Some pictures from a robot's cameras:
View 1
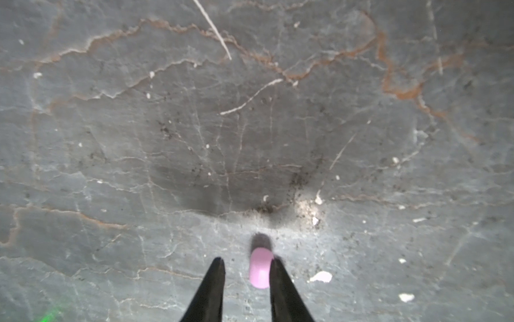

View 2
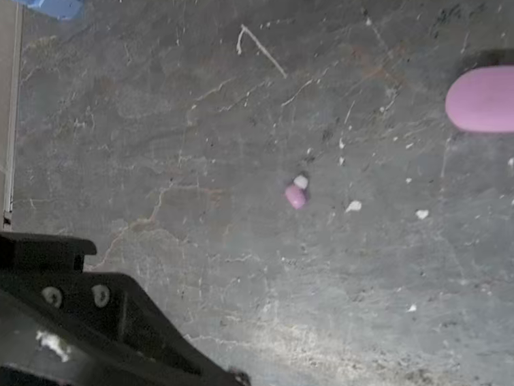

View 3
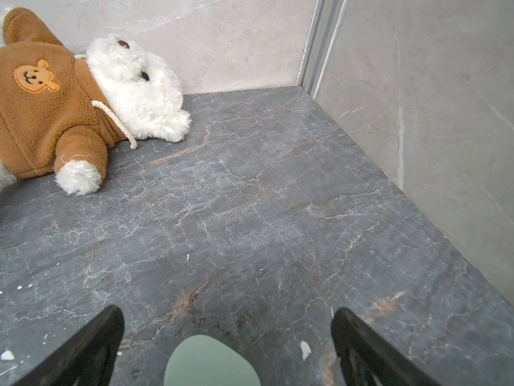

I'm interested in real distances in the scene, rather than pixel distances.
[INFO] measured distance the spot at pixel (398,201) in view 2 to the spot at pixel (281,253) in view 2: 11.0 cm
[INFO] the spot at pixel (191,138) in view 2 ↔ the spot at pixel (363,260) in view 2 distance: 20.8 cm
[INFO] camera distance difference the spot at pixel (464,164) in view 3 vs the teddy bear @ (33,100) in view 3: 9.9 cm
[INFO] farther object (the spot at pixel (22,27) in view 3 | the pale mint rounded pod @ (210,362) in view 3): the spot at pixel (22,27) in view 3
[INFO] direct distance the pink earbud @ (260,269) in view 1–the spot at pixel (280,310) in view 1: 3.8 cm
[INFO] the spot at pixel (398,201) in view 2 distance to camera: 40.7 cm
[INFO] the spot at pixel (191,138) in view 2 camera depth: 49.2 cm
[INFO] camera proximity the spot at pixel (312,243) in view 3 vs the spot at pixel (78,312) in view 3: the spot at pixel (78,312) in view 3
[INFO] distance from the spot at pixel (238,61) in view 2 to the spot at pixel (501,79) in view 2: 21.9 cm
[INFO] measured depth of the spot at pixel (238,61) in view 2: 47.0 cm
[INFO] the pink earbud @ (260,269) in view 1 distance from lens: 10.9 cm
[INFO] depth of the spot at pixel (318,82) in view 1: 8.7 cm
